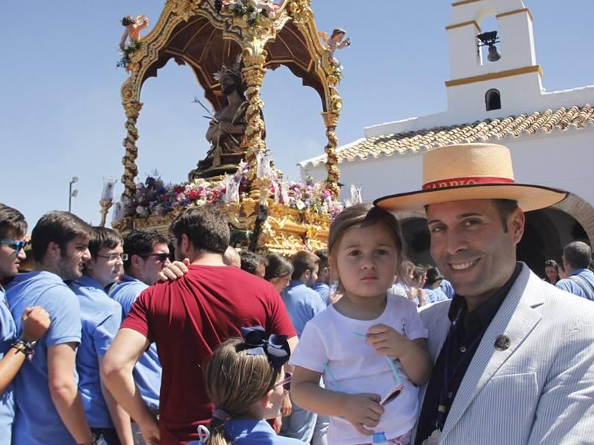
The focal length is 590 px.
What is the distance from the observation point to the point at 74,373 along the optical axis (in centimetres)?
280

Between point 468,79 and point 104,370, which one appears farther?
point 468,79

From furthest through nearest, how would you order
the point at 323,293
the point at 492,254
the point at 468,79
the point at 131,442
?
the point at 468,79, the point at 323,293, the point at 131,442, the point at 492,254

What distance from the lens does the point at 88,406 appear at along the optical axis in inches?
126

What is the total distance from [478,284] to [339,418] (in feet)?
2.20

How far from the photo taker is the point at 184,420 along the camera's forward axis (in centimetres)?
263

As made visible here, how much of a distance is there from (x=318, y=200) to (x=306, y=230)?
0.67m

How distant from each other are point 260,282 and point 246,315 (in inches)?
10.0

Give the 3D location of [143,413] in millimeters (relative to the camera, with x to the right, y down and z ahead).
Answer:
(-711, 885, 2727)

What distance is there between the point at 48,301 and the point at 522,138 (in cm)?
1671

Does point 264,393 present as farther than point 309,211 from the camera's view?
No

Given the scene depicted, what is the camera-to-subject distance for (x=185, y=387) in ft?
8.74

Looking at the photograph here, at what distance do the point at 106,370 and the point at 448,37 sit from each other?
75.8 feet

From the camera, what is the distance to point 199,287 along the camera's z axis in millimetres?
2778

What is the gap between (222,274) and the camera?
9.49 ft

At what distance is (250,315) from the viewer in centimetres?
280

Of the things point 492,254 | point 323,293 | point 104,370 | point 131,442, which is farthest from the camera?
point 323,293

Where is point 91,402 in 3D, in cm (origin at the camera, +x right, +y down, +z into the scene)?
(-112, 98, 321)

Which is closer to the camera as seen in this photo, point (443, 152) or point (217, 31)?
point (443, 152)

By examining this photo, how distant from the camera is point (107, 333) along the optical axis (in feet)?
10.6

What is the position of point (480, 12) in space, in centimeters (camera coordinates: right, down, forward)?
(713, -817, 2321)

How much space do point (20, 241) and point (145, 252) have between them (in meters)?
1.42

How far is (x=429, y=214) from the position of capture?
2115 mm
